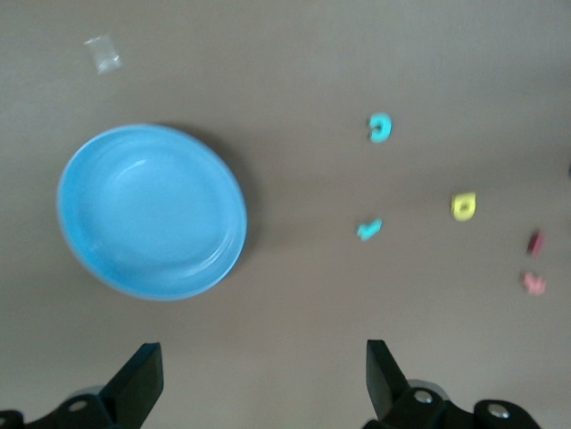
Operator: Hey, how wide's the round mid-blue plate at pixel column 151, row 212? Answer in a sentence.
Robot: To fit around the round mid-blue plate at pixel column 151, row 212, the fingers should spread 7.8 in.
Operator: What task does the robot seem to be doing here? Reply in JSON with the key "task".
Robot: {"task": "probably picking up small colourful pieces, perhaps to put them on the plate"}
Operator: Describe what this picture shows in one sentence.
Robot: A view down onto a greyish surface with a round blue plate, a few small colourful pieces, a bit of clear plastic or tape, and two black gripper fingers at the bottom edge.
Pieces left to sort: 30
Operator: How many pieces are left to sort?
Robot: 30 pieces
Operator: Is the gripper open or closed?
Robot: It's open.
